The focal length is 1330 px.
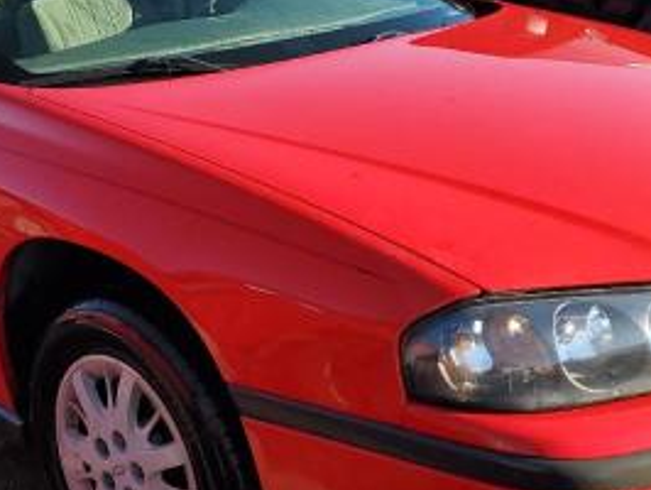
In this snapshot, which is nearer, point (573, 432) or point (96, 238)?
point (573, 432)

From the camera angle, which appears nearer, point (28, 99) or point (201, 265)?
point (201, 265)

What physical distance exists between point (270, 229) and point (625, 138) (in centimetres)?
78

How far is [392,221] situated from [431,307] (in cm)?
20

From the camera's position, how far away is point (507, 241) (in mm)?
2230

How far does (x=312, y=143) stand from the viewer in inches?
100

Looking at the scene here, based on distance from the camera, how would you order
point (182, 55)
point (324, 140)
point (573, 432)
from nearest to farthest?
1. point (573, 432)
2. point (324, 140)
3. point (182, 55)

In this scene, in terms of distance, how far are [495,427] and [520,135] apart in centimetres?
74

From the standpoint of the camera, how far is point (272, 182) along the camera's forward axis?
2.38 metres

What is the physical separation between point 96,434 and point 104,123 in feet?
2.18

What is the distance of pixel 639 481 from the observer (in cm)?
208

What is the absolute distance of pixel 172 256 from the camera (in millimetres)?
2436

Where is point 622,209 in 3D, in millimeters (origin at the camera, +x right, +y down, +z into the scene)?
(514, -61, 2364)

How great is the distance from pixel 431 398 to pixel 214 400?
20.1 inches

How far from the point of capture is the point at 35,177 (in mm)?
2727

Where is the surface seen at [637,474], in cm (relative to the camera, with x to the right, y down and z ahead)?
(48, 35, 208)

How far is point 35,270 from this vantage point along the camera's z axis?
2.83 metres

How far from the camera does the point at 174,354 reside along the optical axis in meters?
2.51

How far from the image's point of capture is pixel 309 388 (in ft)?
7.41

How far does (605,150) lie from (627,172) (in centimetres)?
10

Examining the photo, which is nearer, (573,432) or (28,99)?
(573,432)

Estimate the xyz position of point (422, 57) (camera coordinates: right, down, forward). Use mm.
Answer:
(223, -437, 3142)

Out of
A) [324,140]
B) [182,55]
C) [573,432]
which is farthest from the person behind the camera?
[182,55]
